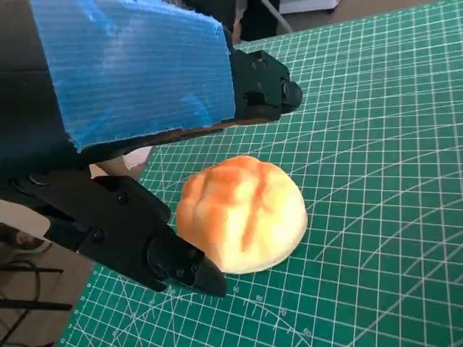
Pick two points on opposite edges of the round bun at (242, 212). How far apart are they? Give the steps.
Actual size ~ 7.2 cm
Edge pixels: (196, 173), (290, 253)
Apparent size = sqrt((290 - 196)**2 + (253 - 173)**2) = 123 px
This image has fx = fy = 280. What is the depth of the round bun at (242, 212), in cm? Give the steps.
Distance = focal length * actual size / apparent size = 280 * 7.2 / 123 = 16.4 cm
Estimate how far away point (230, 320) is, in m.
0.17
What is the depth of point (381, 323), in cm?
13.6
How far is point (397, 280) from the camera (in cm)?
14.2
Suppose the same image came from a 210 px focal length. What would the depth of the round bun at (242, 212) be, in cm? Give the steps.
Distance = focal length * actual size / apparent size = 210 * 7.2 / 123 = 12.3 cm
